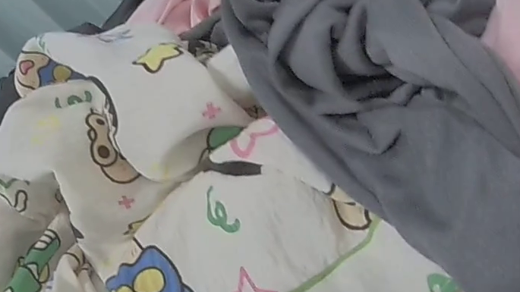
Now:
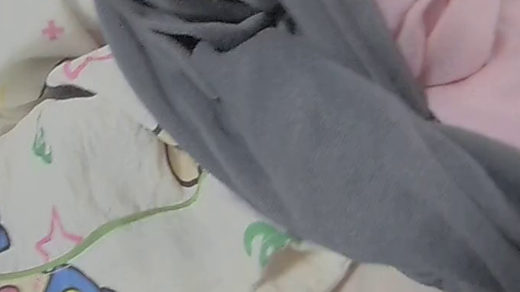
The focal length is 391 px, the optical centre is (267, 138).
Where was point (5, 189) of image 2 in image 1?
[182, 253]
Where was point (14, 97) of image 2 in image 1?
[176, 170]
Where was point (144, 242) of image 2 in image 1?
[336, 289]
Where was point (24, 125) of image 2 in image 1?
[189, 194]
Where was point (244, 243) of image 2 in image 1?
[427, 286]
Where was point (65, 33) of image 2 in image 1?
[222, 112]
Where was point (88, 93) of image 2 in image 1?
[259, 167]
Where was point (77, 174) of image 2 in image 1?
[264, 239]
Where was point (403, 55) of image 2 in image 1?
out of view
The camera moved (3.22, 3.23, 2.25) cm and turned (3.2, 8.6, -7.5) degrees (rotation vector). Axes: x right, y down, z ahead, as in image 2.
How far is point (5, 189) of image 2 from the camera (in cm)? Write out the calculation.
Same point in image 1: (182, 253)
Lens distortion: too large to triangulate
Estimated depth: about 12.5 cm
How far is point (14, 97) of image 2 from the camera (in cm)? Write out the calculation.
Same point in image 1: (176, 170)
Lens distortion: too large to triangulate
Estimated depth: about 13.8 cm
